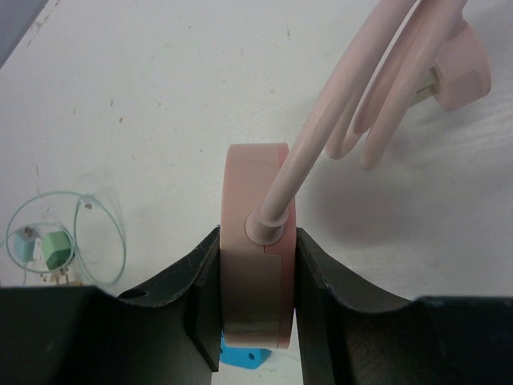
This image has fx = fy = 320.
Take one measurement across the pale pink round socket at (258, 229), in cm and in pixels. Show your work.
Real size ≈ 8.6 cm
Edge pixels: (258, 143), (258, 347)
Size in the image = 347 − 143 = 204 px
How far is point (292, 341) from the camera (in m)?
0.257
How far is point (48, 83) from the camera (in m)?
0.450
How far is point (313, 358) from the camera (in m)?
0.088
